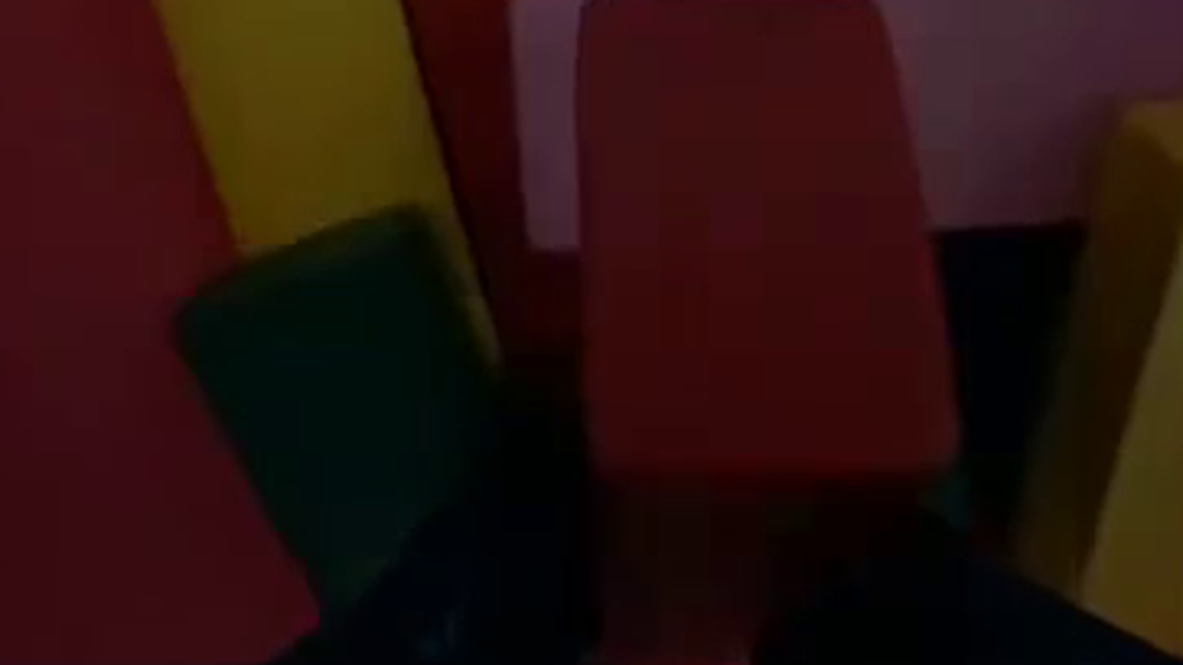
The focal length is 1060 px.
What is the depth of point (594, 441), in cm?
6.1
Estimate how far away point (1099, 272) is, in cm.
9.1
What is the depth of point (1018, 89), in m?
0.093
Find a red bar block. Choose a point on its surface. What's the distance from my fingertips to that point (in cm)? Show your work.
Where the fingertips would meet: at (667, 445), depth ≈ 10.9 cm
Red bar block: at (767, 376), depth ≈ 6.1 cm
Forward = object depth − fingertip depth = 6.1 − 10.9 = -4.8 cm
Right of the fingertips ≈ 0.1 cm
Down from the fingertips ≈ -1.2 cm
Total distance = √(forward² + right² + down²) = √((-4.8)² + 0.1² + (-1.2)²) = 4.9 cm
